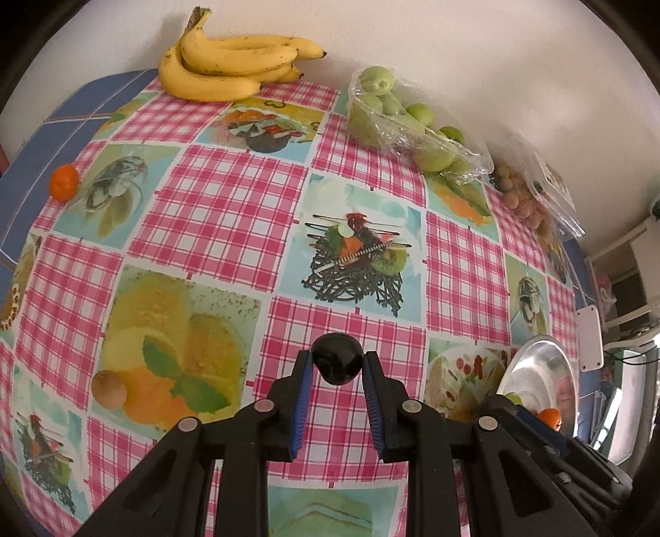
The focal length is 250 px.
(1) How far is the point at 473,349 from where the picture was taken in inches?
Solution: 8.0
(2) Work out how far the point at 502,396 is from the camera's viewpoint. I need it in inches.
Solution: 4.9
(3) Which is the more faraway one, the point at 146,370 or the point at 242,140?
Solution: point at 242,140
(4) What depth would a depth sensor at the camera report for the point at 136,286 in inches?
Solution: 5.5
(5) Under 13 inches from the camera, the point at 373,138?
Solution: Yes
